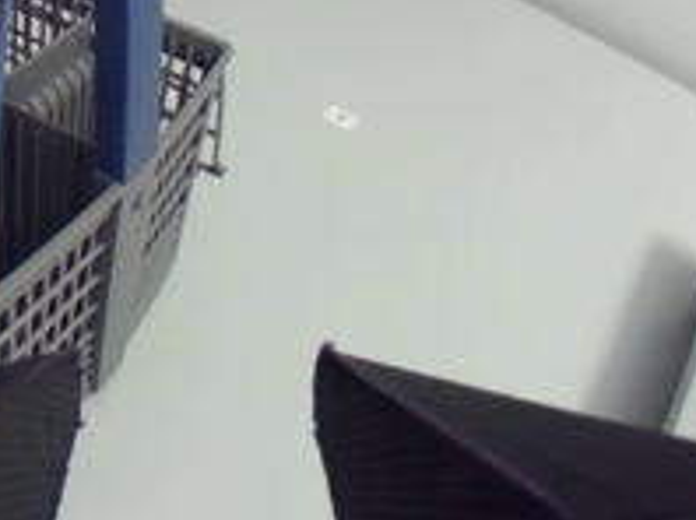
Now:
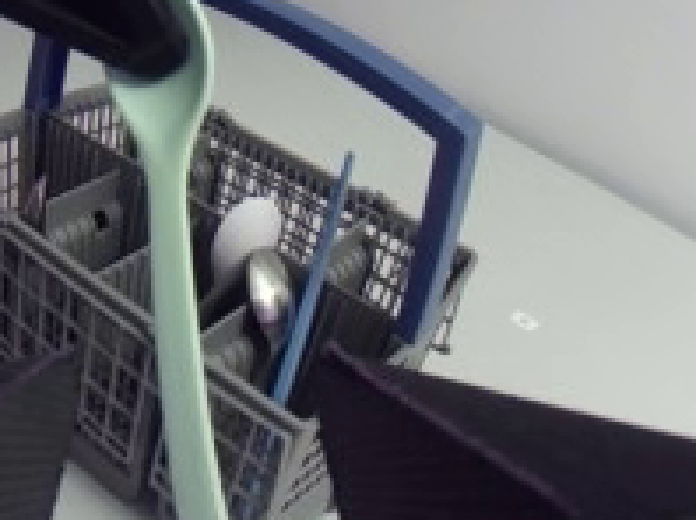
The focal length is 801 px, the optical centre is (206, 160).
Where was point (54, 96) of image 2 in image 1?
out of view
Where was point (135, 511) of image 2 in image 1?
out of view
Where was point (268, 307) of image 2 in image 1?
out of view
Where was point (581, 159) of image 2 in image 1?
out of view
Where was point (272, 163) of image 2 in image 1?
out of view
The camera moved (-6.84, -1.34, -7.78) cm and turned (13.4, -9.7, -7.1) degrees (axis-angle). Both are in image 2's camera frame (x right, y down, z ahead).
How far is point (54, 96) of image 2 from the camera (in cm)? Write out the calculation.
Same point in image 1: out of view, so can't triangulate
Depth by eye ≈ 40.6 cm
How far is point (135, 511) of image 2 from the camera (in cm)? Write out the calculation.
Same point in image 1: out of view, so can't triangulate
Depth by eye ≈ 33.9 cm
